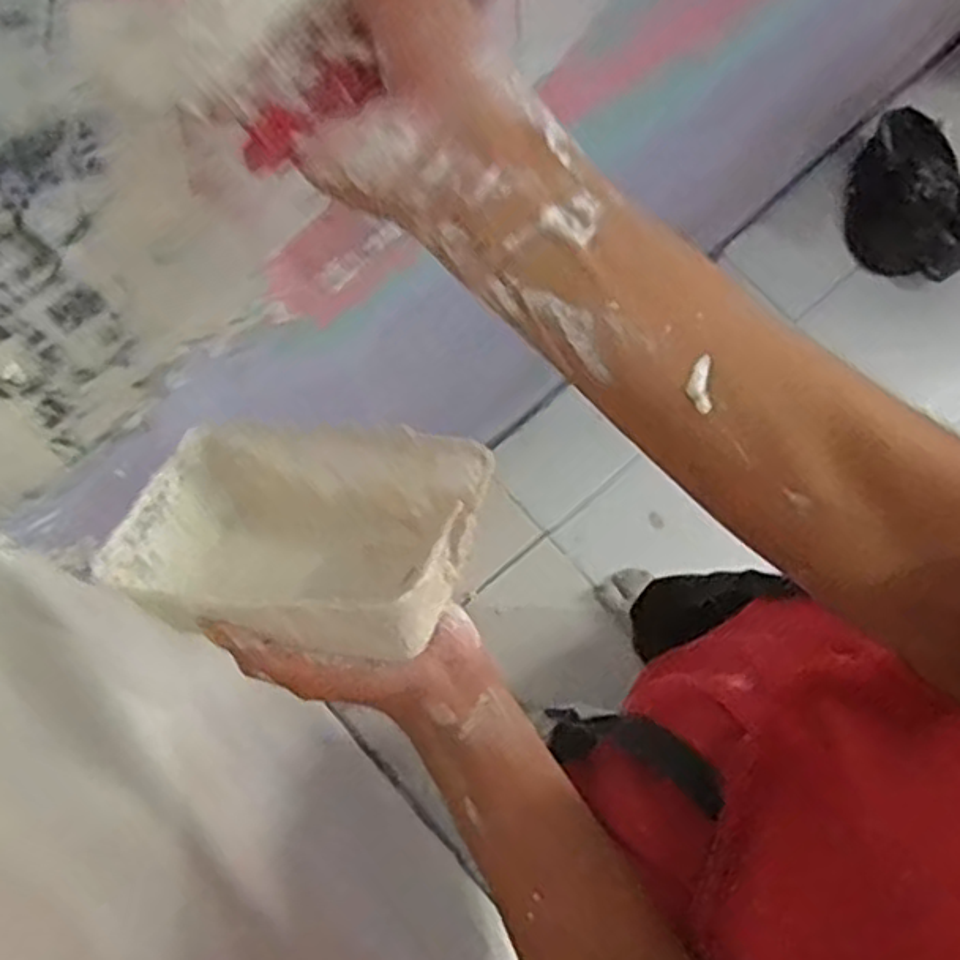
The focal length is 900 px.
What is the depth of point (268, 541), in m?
0.446
